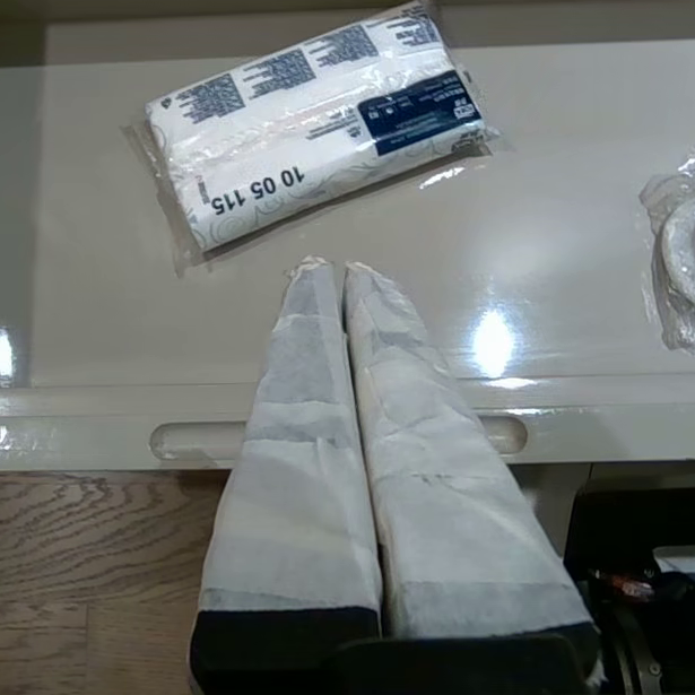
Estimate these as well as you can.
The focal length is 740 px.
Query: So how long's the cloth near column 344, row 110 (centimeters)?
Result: My estimate is 18.7cm.
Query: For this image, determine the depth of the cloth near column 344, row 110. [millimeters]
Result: It's about 439mm away.
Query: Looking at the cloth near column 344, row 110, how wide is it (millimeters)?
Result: Approximately 97mm.
